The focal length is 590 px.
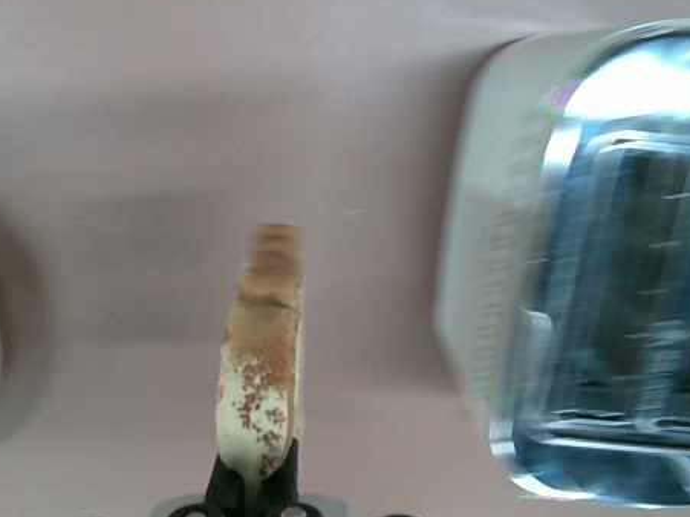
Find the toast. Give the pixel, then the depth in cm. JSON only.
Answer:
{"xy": [262, 372], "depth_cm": 13.6}

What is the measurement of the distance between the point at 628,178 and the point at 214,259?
1.002ft

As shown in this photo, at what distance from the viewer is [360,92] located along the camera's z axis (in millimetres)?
437

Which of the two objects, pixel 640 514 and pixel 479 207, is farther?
pixel 640 514

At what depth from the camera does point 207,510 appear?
11.8cm

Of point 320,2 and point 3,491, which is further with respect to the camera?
point 3,491

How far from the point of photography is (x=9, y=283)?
475 millimetres

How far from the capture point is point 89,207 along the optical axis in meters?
0.46

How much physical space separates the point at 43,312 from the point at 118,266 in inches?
3.20

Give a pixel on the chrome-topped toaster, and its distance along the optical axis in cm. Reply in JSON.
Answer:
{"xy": [621, 268], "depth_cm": 30.3}

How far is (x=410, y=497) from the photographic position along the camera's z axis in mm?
553

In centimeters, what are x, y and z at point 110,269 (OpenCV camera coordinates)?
(-19.3, 0.9, 47.4)

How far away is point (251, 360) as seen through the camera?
13.7cm

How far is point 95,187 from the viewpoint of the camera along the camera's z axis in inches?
17.77

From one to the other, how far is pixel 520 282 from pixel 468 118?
0.19 metres

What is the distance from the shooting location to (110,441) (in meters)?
0.53

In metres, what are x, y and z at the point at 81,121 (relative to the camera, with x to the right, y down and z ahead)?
(-0.201, -0.105, 0.435)

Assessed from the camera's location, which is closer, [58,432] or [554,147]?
[554,147]

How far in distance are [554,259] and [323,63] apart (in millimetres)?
231
